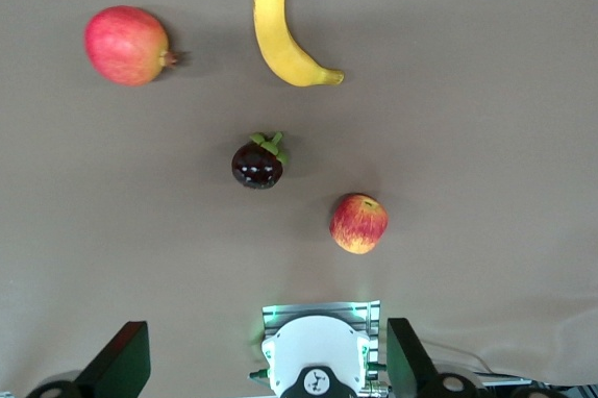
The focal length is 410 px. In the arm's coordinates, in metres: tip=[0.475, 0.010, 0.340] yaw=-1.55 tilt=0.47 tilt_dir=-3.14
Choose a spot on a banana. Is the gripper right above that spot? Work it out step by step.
Banana: pixel (287, 59)
Spot straight below the gripper: (287, 78)
Error right in the image: about 0.000 m
Error up in the image: about 0.020 m
Image right, in the arm's axes = (cos(yaw), sin(yaw)) = (cos(-1.55), sin(-1.55)) = (0.021, -1.000)
Image up, in the arm's axes = (-sin(yaw), cos(yaw)) = (1.000, 0.021)
Move = error right * image right + error up * image up = 0.000 * (0.021, -1.000) + 0.020 * (1.000, 0.021) = (0.020, 0.000) m
Goal = tip + move = (0.475, 0.010) + (0.020, 0.000) = (0.495, 0.010) m
Length of the move = sqrt(0.020^2 + 0.000^2) = 0.02000 m
Lined up (within 0.02 m)? 0.02000 >= 0.02, so no
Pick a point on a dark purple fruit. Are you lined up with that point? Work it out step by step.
Dark purple fruit: pixel (258, 160)
Spot straight below the gripper: (287, 78)
Error right in the image: about -0.035 m
Error up in the image: about -0.092 m
Image right, in the arm's axes = (cos(yaw), sin(yaw)) = (cos(-1.55), sin(-1.55)) = (0.021, -1.000)
Image up, in the arm's axes = (-sin(yaw), cos(yaw)) = (1.000, 0.021)
Move = error right * image right + error up * image up = -0.035 * (0.021, -1.000) + (-0.092) * (1.000, 0.021) = (-0.093, 0.033) m
Goal = tip + move = (0.475, 0.010) + (-0.093, 0.033) = (0.382, 0.043) m
Length of the move = sqrt((-0.093)^2 + 0.033^2) = 0.099 m
Lined up (within 0.02 m)? 0.099 >= 0.02, so no
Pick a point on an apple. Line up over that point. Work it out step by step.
Apple: pixel (358, 223)
Spot straight below the gripper: (287, 78)
Error right in the image: about 0.084 m
Error up in the image: about -0.179 m
Image right, in the arm's axes = (cos(yaw), sin(yaw)) = (cos(-1.55), sin(-1.55)) = (0.021, -1.000)
Image up, in the arm's axes = (-sin(yaw), cos(yaw)) = (1.000, 0.021)
Move = error right * image right + error up * image up = 0.084 * (0.021, -1.000) + (-0.179) * (1.000, 0.021) = (-0.177, -0.088) m
Goal = tip + move = (0.475, 0.010) + (-0.177, -0.088) = (0.298, -0.078) m
Length of the move = sqrt((-0.177)^2 + (-0.088)^2) = 0.198 m
Already lined up (within 0.02 m)? 0.198 >= 0.02, so no
